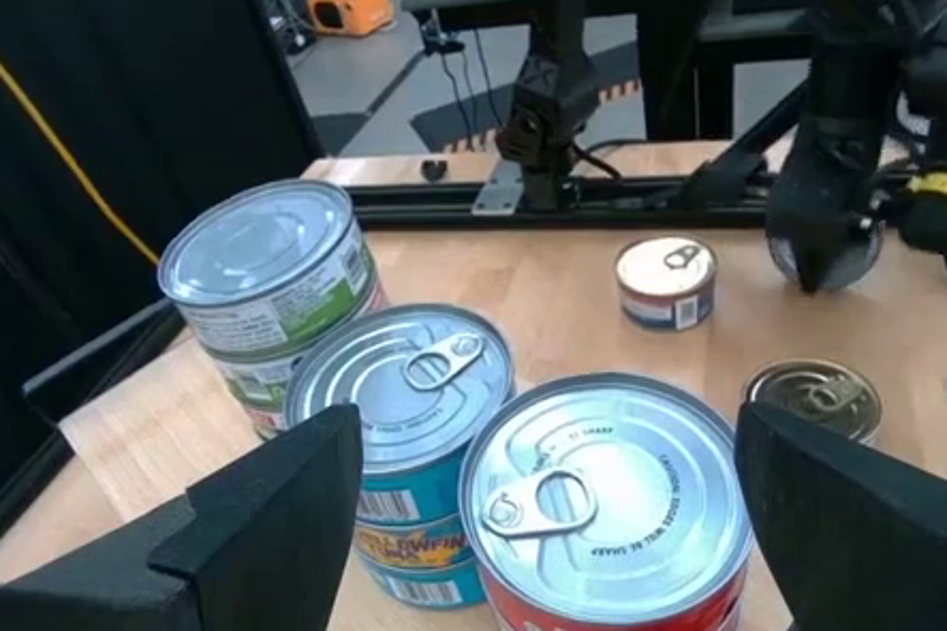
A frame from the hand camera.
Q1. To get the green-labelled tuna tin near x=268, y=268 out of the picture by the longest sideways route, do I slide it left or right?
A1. right

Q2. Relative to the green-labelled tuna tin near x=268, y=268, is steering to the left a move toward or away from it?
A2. toward

